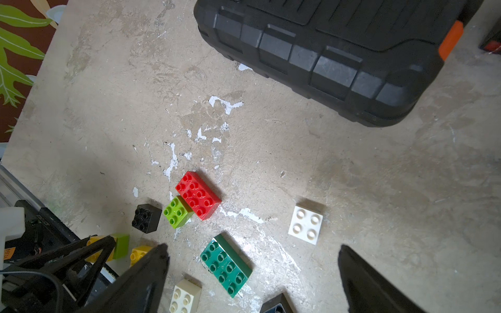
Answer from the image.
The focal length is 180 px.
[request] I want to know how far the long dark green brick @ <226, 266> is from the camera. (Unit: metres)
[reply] 0.219 metres.
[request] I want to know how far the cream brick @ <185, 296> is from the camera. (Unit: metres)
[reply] 0.233 metres.
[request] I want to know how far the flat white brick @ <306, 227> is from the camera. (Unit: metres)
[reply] 0.201 metres.
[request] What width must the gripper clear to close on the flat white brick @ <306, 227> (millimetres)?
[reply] 32 millimetres.
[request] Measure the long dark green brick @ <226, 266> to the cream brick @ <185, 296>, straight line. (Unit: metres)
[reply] 0.073 metres.
